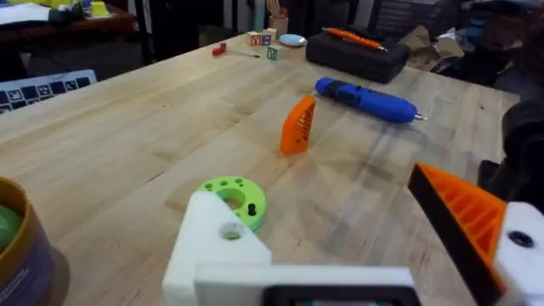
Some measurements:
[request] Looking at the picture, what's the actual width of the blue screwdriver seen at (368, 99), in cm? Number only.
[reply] 4.6
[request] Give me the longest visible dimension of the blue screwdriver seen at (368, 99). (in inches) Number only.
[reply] 8.9
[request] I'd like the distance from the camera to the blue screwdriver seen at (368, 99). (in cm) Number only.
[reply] 60.1
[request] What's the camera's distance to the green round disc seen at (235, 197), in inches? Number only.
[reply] 15.4
